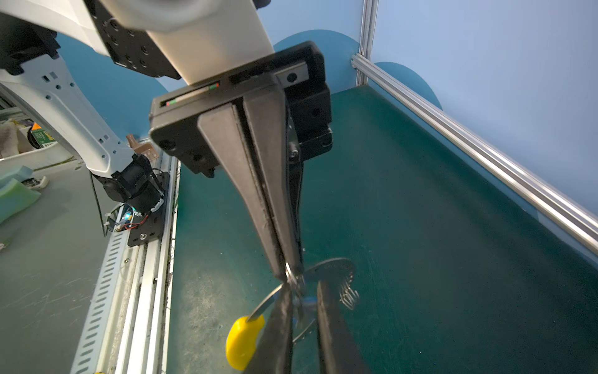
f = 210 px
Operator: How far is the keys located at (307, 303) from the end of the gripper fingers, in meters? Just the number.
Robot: 0.007
